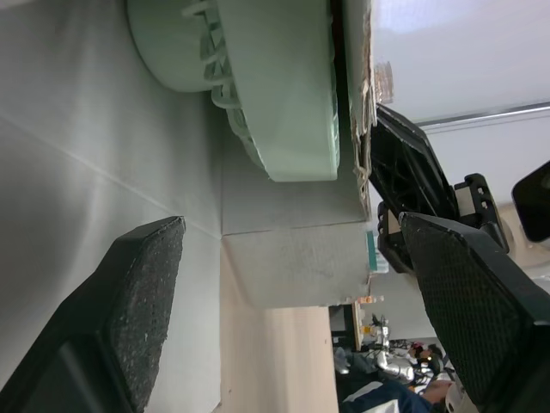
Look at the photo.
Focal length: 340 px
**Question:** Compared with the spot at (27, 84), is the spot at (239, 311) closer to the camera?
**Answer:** No.

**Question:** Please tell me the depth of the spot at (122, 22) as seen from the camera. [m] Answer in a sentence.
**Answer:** The camera is 0.121 m from the spot at (122, 22).

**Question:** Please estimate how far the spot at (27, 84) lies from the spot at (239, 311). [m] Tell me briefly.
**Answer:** Roughly 0.152 m in a straight line.

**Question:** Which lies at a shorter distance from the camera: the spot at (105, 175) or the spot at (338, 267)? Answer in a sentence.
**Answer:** The spot at (105, 175) is nearer.

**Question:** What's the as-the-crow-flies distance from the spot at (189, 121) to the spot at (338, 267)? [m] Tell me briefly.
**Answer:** Estimated: 0.111 m.

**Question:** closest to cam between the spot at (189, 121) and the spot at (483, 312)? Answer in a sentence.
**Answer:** The spot at (483, 312) is in front.

